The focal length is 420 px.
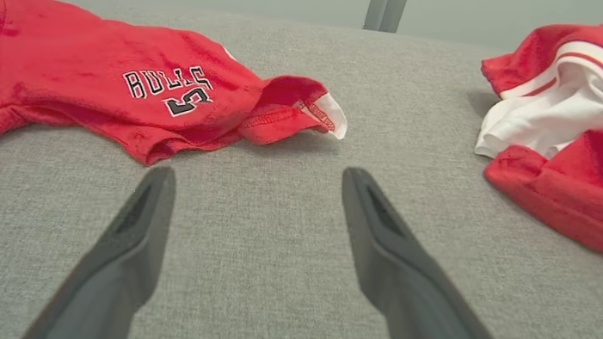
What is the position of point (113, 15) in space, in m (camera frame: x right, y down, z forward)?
(-0.170, -0.140, 0.362)

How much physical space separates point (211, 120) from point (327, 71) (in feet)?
0.464

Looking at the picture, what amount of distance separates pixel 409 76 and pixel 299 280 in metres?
0.234

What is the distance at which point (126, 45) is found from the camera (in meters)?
0.268

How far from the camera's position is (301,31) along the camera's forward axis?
1.358ft

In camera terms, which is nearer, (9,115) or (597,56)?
(9,115)

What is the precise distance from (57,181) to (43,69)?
7.2 cm

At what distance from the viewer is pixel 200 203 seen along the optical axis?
216mm

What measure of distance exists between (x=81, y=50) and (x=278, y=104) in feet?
0.421

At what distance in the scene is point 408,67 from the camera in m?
0.384

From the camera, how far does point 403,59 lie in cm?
39.6

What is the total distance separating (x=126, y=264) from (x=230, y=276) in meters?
0.118

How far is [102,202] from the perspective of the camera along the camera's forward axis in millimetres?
202

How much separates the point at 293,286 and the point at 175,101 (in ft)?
0.431

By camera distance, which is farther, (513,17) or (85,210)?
(513,17)

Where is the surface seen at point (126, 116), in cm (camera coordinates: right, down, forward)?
(-10.0, -3.0, 23.0)

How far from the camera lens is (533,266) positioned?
0.231 m

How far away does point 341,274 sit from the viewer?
205mm

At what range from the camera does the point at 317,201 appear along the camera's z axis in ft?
0.766

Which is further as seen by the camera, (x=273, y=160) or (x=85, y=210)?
(x=273, y=160)

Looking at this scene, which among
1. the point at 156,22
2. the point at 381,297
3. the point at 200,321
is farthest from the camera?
the point at 156,22

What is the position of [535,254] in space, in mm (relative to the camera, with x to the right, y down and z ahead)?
(121, 44, 237)

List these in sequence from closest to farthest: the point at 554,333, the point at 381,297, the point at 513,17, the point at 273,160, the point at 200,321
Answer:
the point at 381,297 → the point at 200,321 → the point at 554,333 → the point at 273,160 → the point at 513,17
